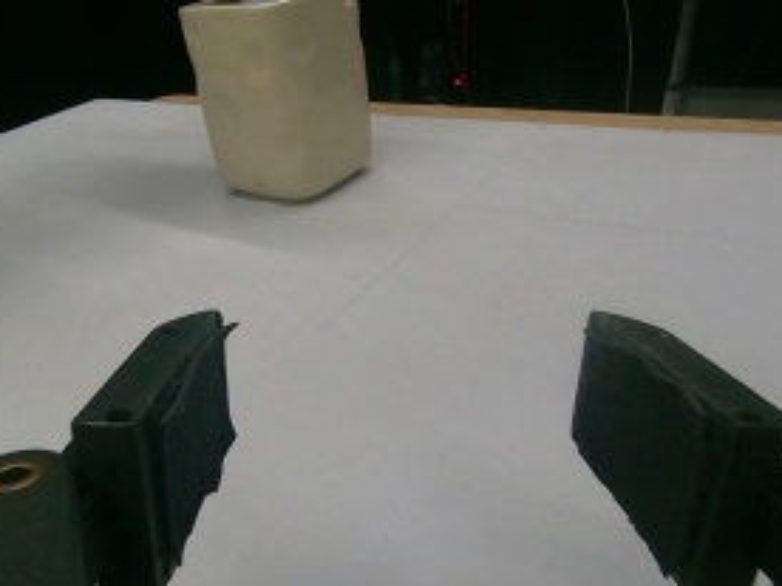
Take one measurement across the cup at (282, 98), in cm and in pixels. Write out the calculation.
Physical size: about 9.5 cm
Edges: (203, 107), (366, 89)
Size in the image = sqrt((366 - 203)^2 + (107 - 89)^2) = 164 px
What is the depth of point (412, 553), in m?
0.16
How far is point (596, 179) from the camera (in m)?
0.34
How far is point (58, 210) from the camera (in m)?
0.41
